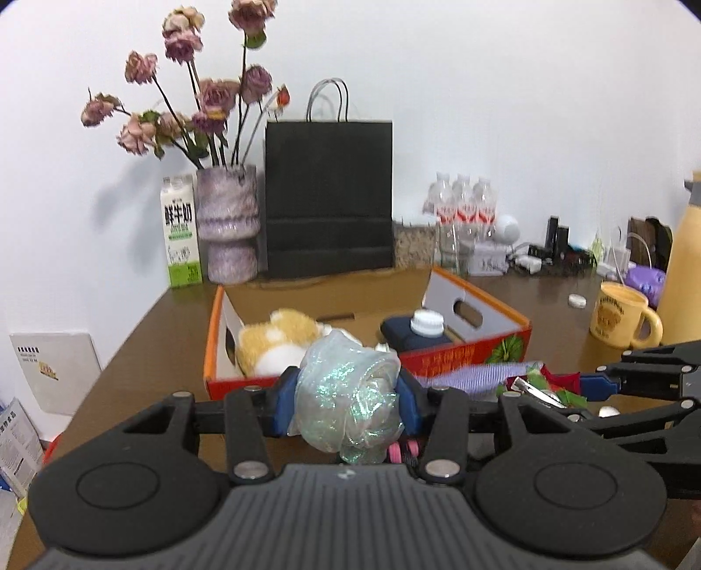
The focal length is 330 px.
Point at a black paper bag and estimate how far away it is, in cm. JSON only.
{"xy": [329, 197], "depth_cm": 62.4}
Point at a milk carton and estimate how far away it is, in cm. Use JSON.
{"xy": [182, 232], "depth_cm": 60.5}
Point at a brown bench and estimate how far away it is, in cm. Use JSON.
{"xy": [547, 302], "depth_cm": 55.9}
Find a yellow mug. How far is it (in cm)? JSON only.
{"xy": [624, 314], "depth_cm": 36.5}
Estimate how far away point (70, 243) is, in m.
0.634
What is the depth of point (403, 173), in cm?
73.9
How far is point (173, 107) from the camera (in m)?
0.585
